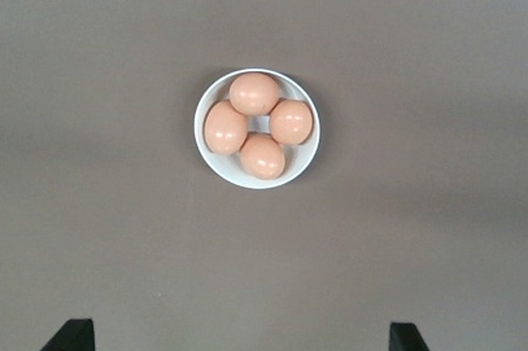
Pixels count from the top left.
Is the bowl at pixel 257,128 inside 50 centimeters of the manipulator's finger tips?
yep
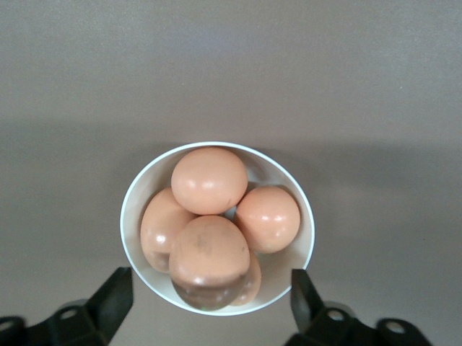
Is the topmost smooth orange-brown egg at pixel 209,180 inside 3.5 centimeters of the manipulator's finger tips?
nope
